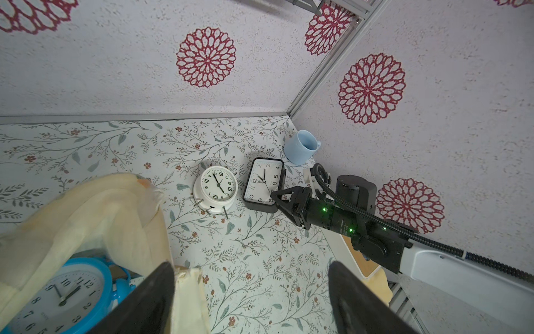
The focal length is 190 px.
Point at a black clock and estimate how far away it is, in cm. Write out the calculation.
Pixel: (266, 180)
Edges: (258, 210), (271, 158)
Apparent size = sqrt((271 - 258)^2 + (210 - 158)^2) = 54 px
Real size: about 16.2 cm
Distance from the camera = focal length * real size / apparent size = 190 * 16.2 / 54 = 57.0 cm
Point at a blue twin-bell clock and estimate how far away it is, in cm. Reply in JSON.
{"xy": [73, 302], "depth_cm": 24.3}
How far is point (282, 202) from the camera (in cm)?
46.8
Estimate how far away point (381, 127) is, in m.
0.622
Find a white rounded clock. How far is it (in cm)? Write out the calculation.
Pixel: (215, 183)
Edges: (193, 189), (237, 189)
Apparent size = 237 - 193 = 44 px
Real size: about 11.0 cm
Distance from the camera = focal length * real size / apparent size = 190 * 11.0 / 44 = 47.5 cm
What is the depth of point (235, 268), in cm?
43.6
